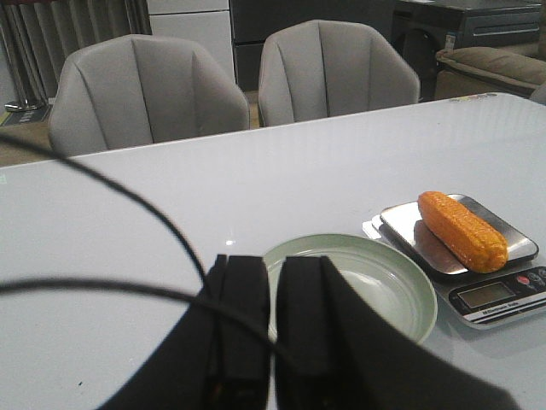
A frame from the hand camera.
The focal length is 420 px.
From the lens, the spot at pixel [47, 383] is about 39.7 centimetres away.
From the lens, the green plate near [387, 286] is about 47.2 centimetres away.
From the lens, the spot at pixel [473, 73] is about 179.3 centimetres away.
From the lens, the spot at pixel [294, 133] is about 92.5 centimetres away.
